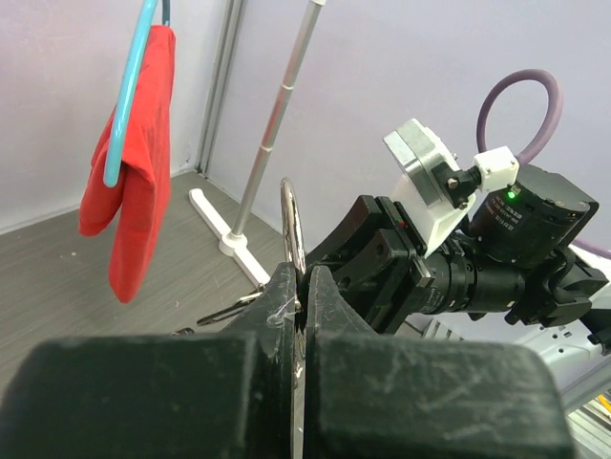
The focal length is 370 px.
How much distance lies between the spot at (22,162) and the spot at (531,55), point to point, in cm? Use a full sentence.
Answer:
Going straight from the spot at (22,162) to the spot at (531,55) covers 85.7 cm.
Depth order question: does the spot at (428,242) come after the spot at (22,162) going away from the camera?
Answer:
No
Need depth of the spot at (531,55) from the camera. Report lengths in cm. Tell me briefly.
Answer:
The depth of the spot at (531,55) is 58.2 cm.
Quick one: depth of the spot at (520,51), in cm? Use a full sentence.
Answer:
The range from the camera to the spot at (520,51) is 58.7 cm.
ok so the spot at (508,118) and the spot at (447,243), which one is further away from the camera in this shot
Use a full sentence.
Answer:
Of the pair the spot at (508,118) and the spot at (447,243), the one farther out is the spot at (508,118).
Need depth of the spot at (498,98) from the camera. Report lengths in cm. Use a full sentence.
Answer:
The camera sees the spot at (498,98) at a depth of 61.8 cm.
how far is it the spot at (498,98) to the spot at (520,51)
Report lengths in cm. Use a full sentence.
Answer:
The estimated distance from the spot at (520,51) to the spot at (498,98) is 7.4 cm.
